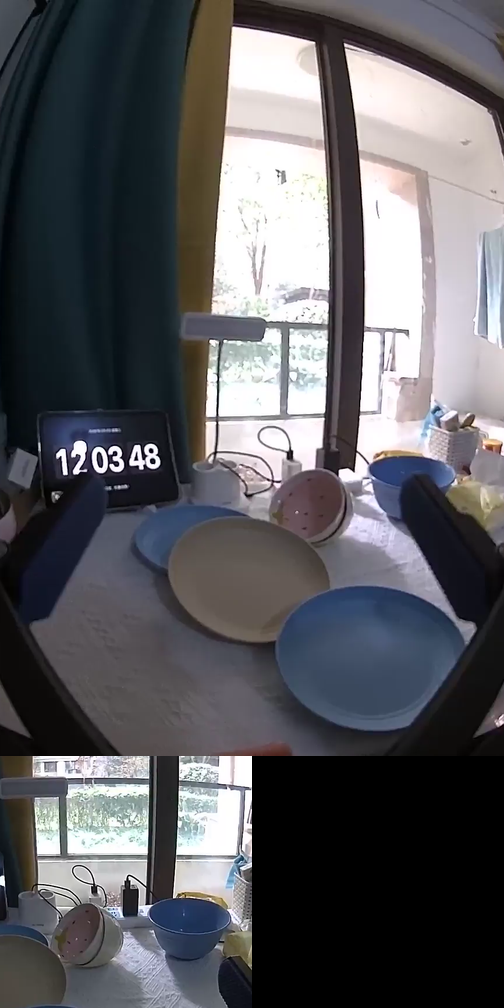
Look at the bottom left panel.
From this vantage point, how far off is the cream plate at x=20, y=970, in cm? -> 44.2
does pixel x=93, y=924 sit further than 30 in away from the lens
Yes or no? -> no
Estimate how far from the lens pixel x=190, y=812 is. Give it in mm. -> 2235
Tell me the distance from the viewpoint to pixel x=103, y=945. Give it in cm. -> 47.0
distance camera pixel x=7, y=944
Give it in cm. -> 45.9
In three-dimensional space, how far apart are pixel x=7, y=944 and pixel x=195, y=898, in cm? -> 40.0
